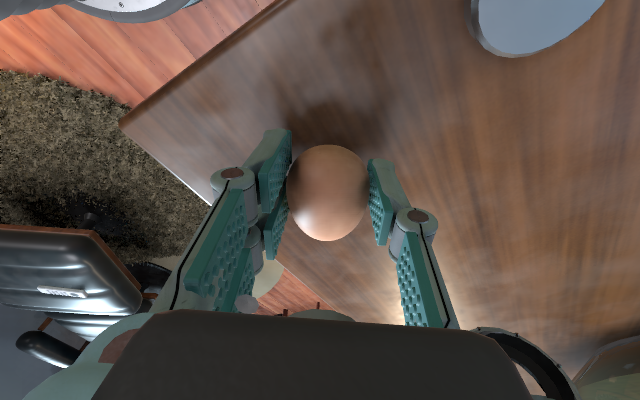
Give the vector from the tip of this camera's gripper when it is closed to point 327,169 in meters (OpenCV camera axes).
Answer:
(-0.001, -0.008, -0.014)

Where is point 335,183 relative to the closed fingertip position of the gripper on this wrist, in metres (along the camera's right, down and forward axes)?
(0.003, -0.001, -0.015)

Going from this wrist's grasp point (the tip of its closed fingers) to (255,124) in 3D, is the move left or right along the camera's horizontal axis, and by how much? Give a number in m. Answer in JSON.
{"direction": "left", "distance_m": 0.040}

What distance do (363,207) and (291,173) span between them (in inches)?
1.51

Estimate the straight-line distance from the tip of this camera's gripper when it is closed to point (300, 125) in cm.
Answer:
4.4

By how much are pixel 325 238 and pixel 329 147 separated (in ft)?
0.152

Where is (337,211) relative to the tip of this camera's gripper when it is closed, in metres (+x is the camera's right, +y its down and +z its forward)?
(0.004, 0.011, -0.011)

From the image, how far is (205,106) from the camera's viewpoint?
0.147 m

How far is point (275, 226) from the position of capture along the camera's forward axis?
0.117m

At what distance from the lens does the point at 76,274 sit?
0.966 meters

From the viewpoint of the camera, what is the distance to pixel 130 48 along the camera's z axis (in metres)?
0.817

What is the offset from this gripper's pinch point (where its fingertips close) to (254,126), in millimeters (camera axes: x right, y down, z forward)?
(-41, -36, 21)

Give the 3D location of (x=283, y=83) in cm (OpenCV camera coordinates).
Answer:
(-1.8, -5.9, 13.6)

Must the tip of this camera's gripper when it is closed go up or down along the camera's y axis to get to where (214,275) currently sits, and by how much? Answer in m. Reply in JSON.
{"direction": "down", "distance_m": 0.024}

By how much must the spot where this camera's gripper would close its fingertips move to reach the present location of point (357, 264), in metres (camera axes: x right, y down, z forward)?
(0.031, 0.065, 0.116)

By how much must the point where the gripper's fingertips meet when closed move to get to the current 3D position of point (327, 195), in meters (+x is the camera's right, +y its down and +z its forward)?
(-0.001, 0.004, -0.015)

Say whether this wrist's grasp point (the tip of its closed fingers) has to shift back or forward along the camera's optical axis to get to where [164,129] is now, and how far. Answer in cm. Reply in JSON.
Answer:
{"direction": "forward", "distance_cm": 2.5}

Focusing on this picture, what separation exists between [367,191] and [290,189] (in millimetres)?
37

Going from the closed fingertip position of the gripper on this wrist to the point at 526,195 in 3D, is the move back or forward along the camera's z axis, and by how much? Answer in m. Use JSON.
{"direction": "forward", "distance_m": 0.048}

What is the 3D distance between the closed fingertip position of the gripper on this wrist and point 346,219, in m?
0.018
